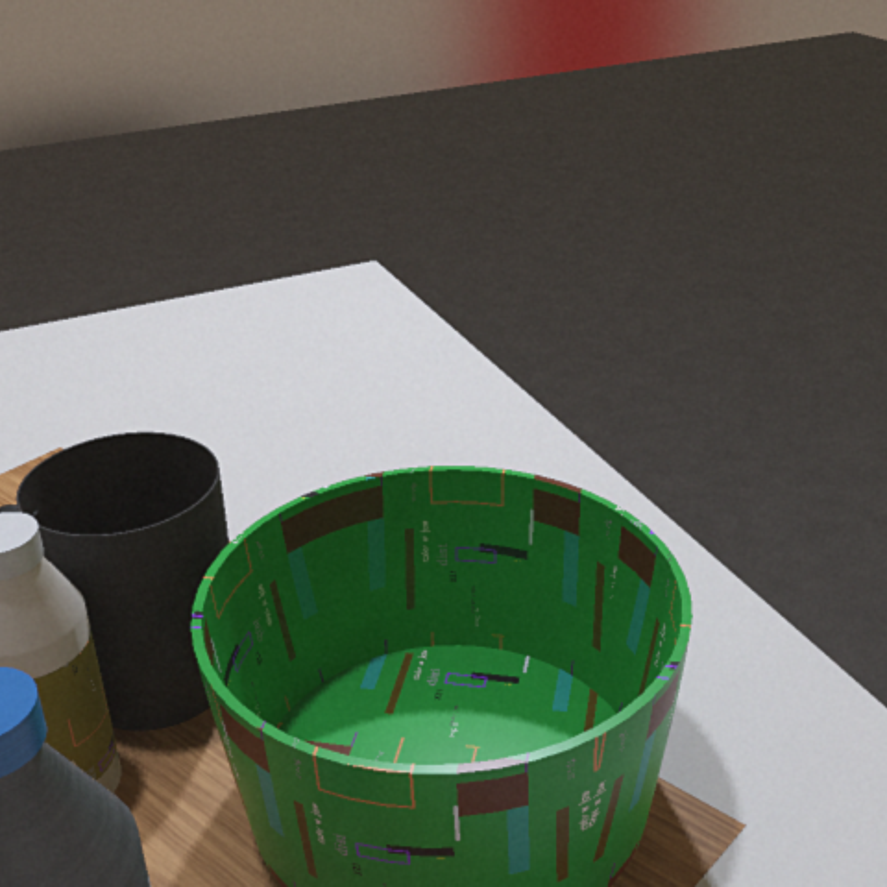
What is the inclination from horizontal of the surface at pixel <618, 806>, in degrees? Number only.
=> 84
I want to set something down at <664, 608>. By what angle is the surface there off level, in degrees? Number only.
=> 85
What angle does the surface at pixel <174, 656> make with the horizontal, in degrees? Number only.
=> 85
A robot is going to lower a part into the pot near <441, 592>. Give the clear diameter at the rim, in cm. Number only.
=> 19.5
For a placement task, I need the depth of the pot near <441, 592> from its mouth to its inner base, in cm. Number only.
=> 9.9
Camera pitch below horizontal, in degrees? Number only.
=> 30
